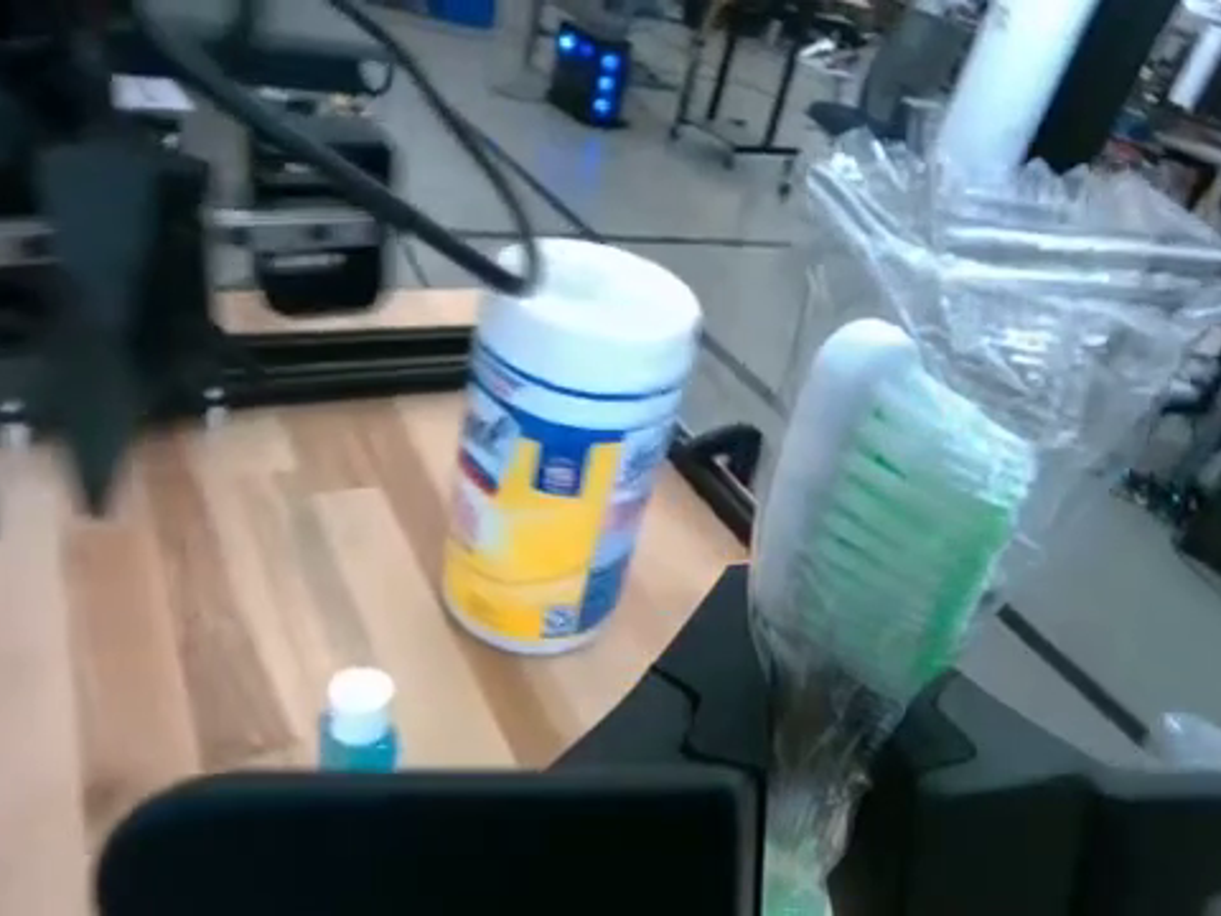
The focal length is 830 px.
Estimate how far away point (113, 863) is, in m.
0.036
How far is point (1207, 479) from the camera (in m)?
2.849
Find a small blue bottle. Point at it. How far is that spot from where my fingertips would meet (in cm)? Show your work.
Where the fingertips would meet: pixel (783, 601), depth ~ 10.9 cm
Small blue bottle: pixel (354, 726), depth ~ 32.3 cm
Forward = object depth - fingertip depth = 32.3 - 10.9 = 21.4 cm
Right of the fingertips ~ -14.7 cm
Down from the fingertips ~ 8.6 cm
Total distance = sqrt(forward**2 + right**2 + down**2) = sqrt(21.4**2 + (-14.7)**2 + 8.6**2) = 27.3 cm
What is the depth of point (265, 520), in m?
0.508
